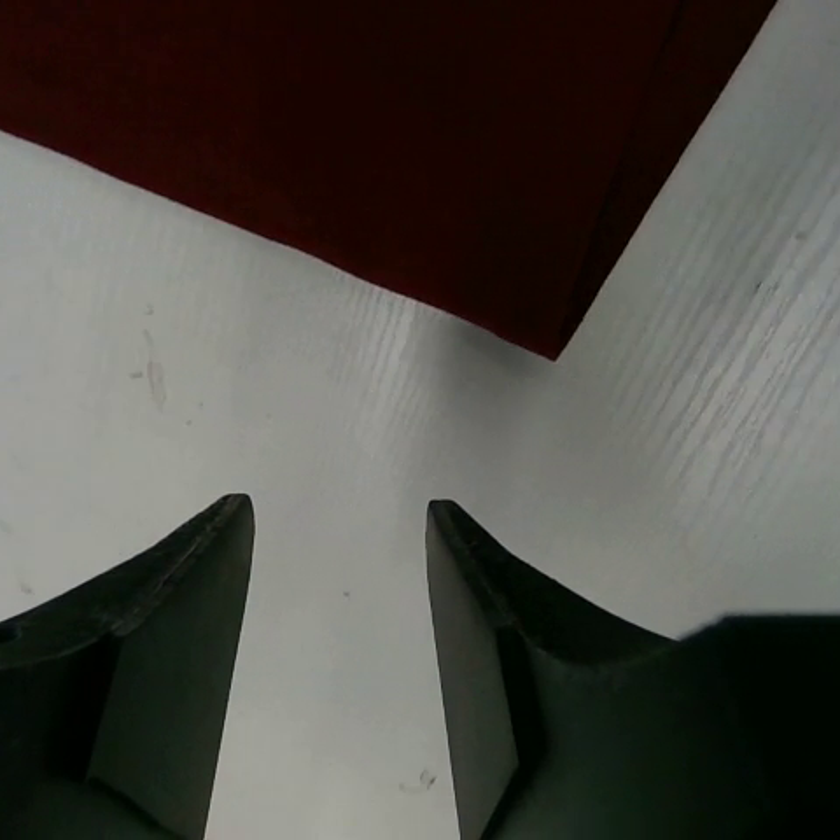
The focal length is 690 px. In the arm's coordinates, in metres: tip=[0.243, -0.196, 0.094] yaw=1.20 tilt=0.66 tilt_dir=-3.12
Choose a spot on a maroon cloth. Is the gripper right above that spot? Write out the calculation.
Maroon cloth: at (469, 153)
Going straight down, the gripper lands at: (417, 420)
Gap right in the picture ≈ 0.014 m
Gap up in the picture ≈ 0.080 m
Picture right, in the arm's axes = (cos(yaw), sin(yaw)) = (cos(1.20), sin(1.20)) = (0.362, 0.932)
Picture up, in the arm's axes = (-sin(yaw), cos(yaw)) = (-0.932, 0.362)
Move = gap right · picture right + gap up · picture up = 0.014 · (0.362, 0.932) + 0.080 · (-0.932, 0.362) = (-0.069, 0.042) m
New position = tip + move = (0.243, -0.196) + (-0.069, 0.042) = (0.174, -0.154) m
Length of the move = √((-0.069)² + 0.042²) = 0.081 m
Lined up (within 0.02 m)? 0.081 ≥ 0.02, so no
